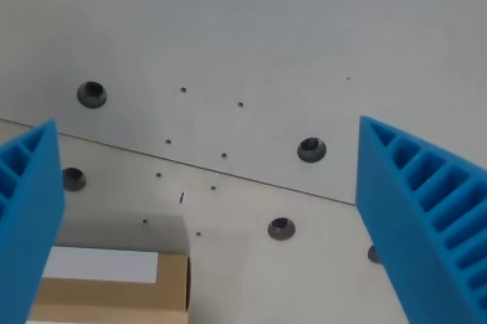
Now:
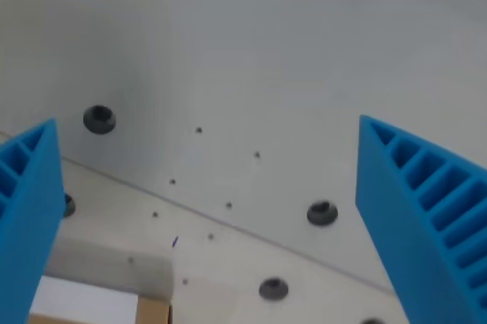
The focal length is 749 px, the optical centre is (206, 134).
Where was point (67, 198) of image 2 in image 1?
[75, 176]
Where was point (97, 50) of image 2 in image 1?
[78, 30]
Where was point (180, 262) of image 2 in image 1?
[190, 216]
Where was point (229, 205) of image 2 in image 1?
[224, 155]
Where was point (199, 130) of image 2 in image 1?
[184, 90]
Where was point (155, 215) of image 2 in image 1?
[159, 175]
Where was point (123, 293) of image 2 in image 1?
[143, 252]
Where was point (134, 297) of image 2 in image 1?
[154, 254]
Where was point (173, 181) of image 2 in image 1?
[168, 141]
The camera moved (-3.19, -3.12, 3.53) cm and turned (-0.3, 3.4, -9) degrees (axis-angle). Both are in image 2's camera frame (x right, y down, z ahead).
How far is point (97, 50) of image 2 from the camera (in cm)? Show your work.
Same point in image 1: (78, 30)
Lens distortion: small
With the camera's turn undone = (78, 30) rotated by (0.3, -3.4, 9) degrees = (50, 2)
Parallax in y = 2 - 50 = -48 px
Pixels from centre = 2 - 134 = -132 px
Depth = (focal length × move down - pixels from centre × move ahead) / parallax = (749 × (-3.12) - (-132) × 3.53) / (-48) = (-2336.88 - (-465.96)) / (-48) = -1870.92 / (-48) = 39.0 cm
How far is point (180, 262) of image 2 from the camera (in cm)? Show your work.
Same point in image 1: (190, 216)
Lens distortion: small
With the camera's turn undone = (190, 216) rotated by (0.3, -3.4, 9) degrees = (133, 205)
Parallax in y = 205 - 262 = -57 px
Pixels from centre = 205 - 134 = 71 px
Depth = (focal length × move down - pixels from centre × move ahead) / parallax = (749 × (-3.12) - 71 × 3.53) / (-57) = (-2336.88 - 250.63) / (-57) = -2587.51 / (-57) = 45.4 cm
